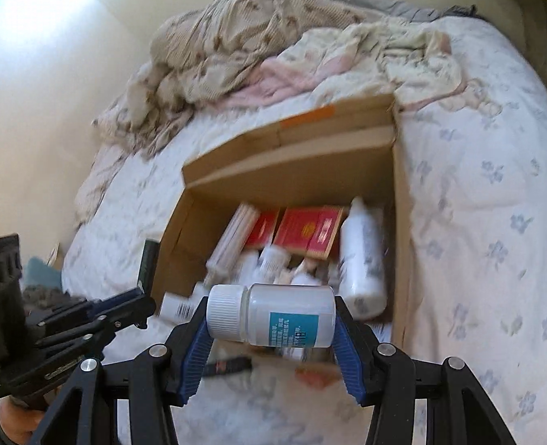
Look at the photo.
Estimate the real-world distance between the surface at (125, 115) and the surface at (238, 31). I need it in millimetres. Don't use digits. Nine hundred twenty-six millimetres.
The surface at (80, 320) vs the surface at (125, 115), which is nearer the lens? The surface at (80, 320).
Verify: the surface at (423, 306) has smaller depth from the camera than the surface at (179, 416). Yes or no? Yes.
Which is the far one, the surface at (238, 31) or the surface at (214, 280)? The surface at (238, 31).
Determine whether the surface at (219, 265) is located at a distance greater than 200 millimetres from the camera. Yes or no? Yes.
